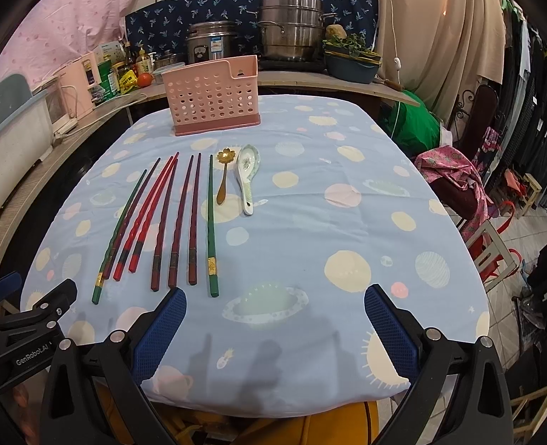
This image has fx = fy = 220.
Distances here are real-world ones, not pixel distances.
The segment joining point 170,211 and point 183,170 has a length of 9.2 cm.
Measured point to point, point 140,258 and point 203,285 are 9.0 cm apart.
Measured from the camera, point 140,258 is 21.6 cm away.
